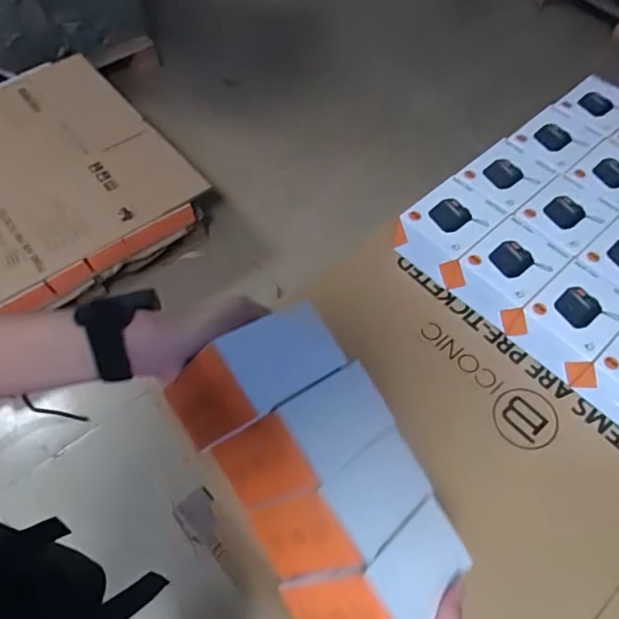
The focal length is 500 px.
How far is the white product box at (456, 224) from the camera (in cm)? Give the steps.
Edges: (475, 191), (410, 263)
Real size ≈ 13.0 cm
Size in pixels = √((475 - 410)² + (263 - 191)²) = 97 px
Distance from the camera = focal length × real size / size in pixels = 500 × 13.0 / 97 = 67.0 cm
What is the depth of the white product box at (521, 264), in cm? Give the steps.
Edges: (540, 234), (469, 306)
Real size ≈ 13.0 cm
Size in pixels = √((540 - 469)² + (306 - 234)²) = 101 px
Distance from the camera = focal length × real size / size in pixels = 500 × 13.0 / 101 = 64.4 cm
